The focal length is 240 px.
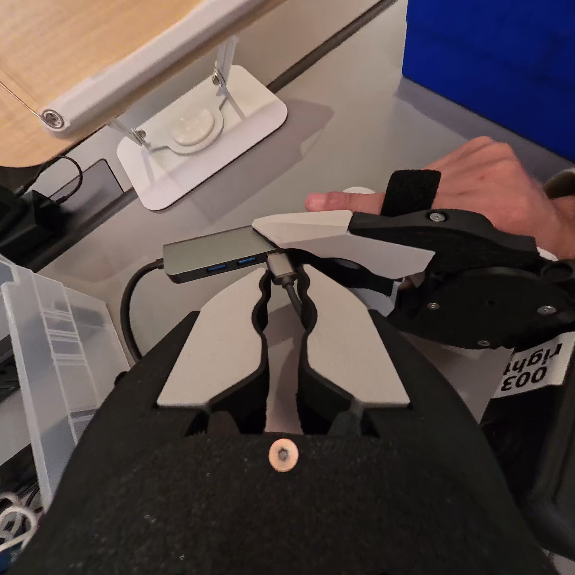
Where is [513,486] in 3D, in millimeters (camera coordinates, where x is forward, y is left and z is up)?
(77, -72, -64)

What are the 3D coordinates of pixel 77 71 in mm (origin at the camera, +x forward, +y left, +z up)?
(179, 156, 161)

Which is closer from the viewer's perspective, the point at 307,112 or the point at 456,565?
the point at 456,565

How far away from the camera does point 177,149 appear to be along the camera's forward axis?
0.324 m

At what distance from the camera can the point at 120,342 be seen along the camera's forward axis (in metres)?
0.262

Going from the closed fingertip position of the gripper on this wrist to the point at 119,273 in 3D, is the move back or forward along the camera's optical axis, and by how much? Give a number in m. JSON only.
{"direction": "forward", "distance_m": 0.148}

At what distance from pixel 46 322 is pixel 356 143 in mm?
344

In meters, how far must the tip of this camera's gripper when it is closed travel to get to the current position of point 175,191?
0.244

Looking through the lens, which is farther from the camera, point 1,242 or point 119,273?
point 1,242

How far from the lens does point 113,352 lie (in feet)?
0.792

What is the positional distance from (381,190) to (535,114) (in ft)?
0.454

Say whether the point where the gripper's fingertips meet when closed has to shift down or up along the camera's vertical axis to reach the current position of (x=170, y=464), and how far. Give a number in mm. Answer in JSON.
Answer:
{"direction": "down", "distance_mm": 45}

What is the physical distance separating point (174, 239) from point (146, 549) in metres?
0.293

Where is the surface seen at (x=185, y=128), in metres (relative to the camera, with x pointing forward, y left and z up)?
(0.329, 0.139, 0.216)

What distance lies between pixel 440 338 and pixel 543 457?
0.080 m

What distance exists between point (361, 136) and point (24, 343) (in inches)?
14.08

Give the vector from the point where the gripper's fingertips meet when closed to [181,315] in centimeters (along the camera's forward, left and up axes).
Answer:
(11.3, 11.1, -4.0)

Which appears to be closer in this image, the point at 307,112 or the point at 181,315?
the point at 181,315

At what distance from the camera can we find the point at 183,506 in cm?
4.2

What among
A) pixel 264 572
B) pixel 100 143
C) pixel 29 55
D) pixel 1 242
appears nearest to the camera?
pixel 264 572

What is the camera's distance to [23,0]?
0.156 m

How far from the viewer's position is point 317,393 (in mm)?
70

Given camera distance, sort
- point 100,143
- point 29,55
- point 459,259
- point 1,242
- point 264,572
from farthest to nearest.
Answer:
point 100,143
point 1,242
point 29,55
point 459,259
point 264,572

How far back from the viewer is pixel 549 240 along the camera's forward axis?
4.81 inches

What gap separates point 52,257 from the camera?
1.062ft

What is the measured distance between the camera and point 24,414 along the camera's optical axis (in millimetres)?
257
